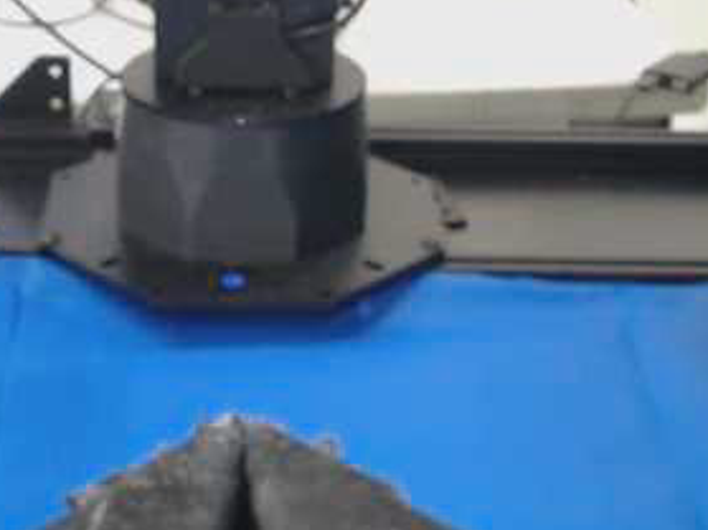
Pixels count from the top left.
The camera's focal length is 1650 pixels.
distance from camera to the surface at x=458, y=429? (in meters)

0.687

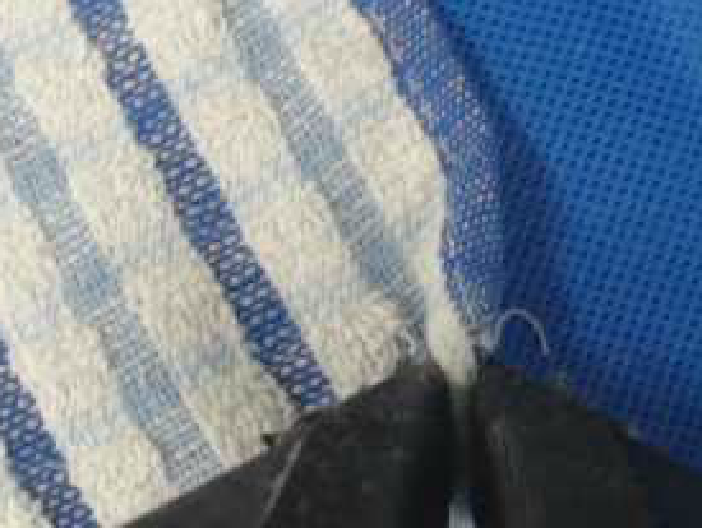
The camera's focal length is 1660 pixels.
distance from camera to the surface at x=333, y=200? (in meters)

0.179

